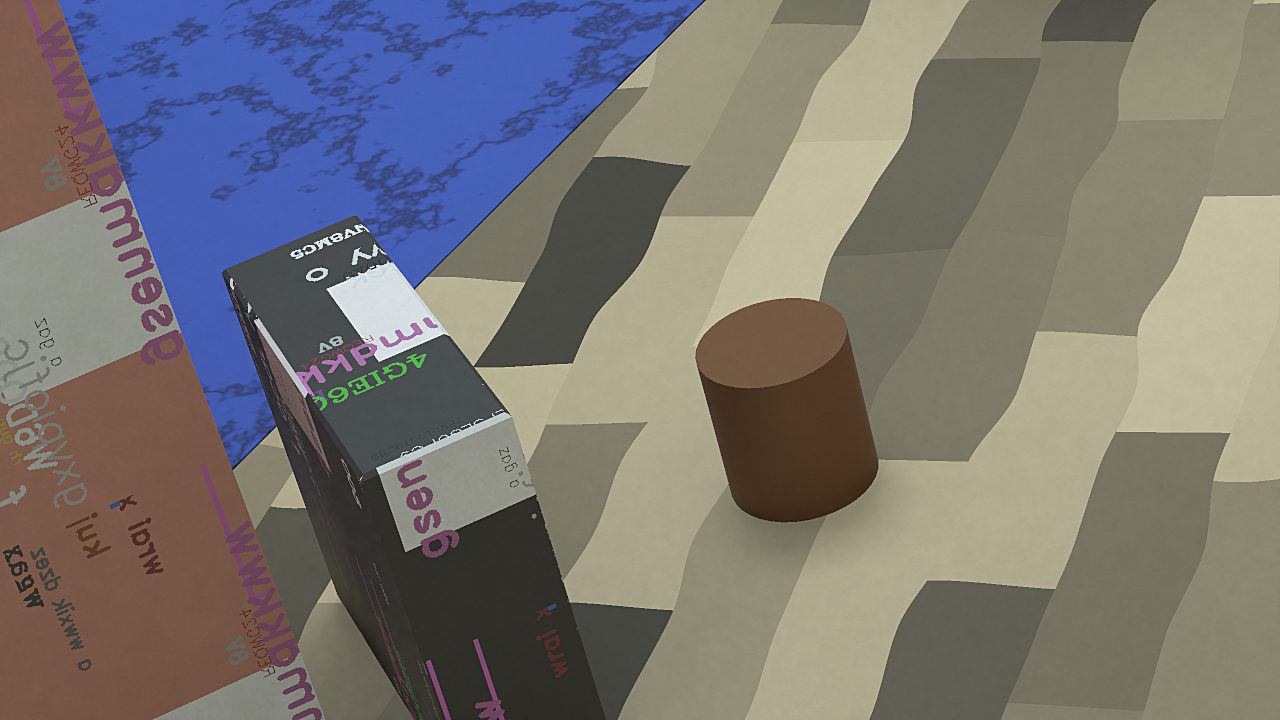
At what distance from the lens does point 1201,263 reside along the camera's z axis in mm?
622

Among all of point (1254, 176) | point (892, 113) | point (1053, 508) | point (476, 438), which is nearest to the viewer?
point (476, 438)

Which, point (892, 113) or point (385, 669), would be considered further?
point (892, 113)

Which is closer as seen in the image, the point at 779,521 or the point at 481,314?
the point at 779,521

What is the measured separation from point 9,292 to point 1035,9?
0.308m

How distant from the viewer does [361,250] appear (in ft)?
1.808

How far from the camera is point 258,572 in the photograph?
0.516 metres

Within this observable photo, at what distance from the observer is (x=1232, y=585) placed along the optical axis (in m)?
0.541

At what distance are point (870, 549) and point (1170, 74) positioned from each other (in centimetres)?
16.0

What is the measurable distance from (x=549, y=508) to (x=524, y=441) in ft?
0.079

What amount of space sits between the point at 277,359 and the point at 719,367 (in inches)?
3.36

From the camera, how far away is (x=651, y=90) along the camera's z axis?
2.388ft

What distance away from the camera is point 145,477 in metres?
0.500

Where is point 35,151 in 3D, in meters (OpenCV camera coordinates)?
(-0.087, -0.030, 0.469)

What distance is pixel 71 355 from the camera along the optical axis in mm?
486

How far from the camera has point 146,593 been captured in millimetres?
509

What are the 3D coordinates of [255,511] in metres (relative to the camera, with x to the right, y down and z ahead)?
(-0.074, 0.029, 0.626)
